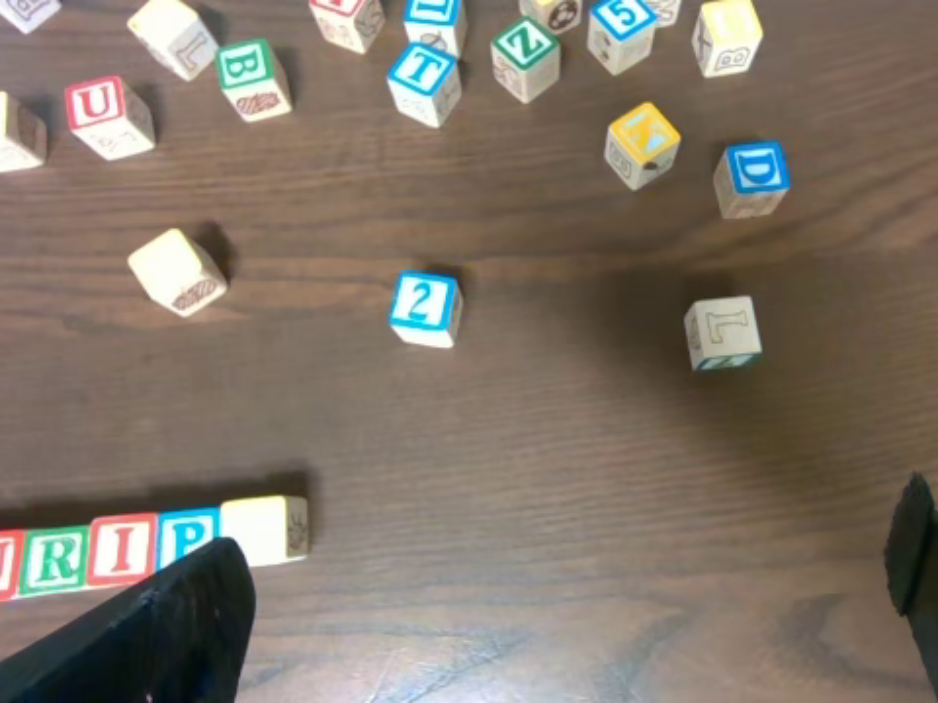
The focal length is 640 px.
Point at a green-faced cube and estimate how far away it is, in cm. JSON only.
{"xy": [253, 77], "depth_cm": 35.7}
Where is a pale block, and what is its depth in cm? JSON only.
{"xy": [178, 274], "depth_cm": 32.5}
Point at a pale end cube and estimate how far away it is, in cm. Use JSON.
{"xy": [722, 325], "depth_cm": 32.1}
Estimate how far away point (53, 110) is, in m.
0.385
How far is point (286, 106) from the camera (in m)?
0.381
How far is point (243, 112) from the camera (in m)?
0.376
